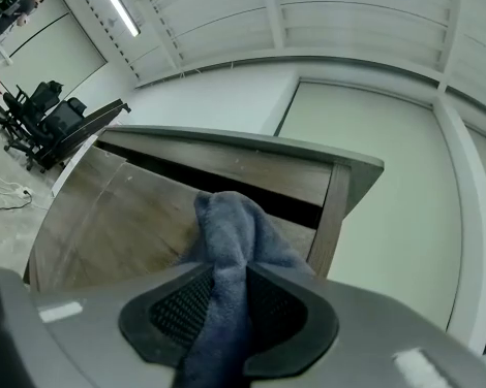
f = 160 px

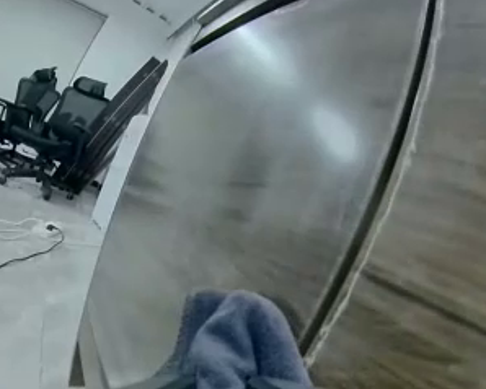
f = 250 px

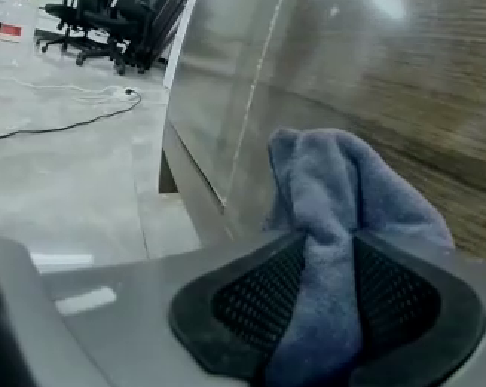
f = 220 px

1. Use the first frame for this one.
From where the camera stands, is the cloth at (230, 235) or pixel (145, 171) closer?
cloth at (230, 235)
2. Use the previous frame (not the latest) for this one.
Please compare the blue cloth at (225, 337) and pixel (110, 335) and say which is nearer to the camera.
blue cloth at (225, 337)
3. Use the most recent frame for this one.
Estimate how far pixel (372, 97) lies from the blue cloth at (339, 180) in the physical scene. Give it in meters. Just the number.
0.046
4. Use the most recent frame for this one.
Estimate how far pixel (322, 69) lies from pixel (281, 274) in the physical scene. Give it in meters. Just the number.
0.116
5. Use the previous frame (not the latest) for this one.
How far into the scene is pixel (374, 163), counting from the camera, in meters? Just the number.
0.101
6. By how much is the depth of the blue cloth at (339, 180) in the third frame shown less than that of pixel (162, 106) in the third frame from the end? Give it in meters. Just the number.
1.597
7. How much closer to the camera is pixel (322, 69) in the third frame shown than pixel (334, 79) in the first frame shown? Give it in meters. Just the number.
1.179
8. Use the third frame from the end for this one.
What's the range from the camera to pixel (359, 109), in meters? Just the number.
1.085
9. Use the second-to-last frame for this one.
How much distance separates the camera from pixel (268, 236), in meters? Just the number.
0.127
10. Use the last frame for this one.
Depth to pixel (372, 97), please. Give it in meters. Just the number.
0.087
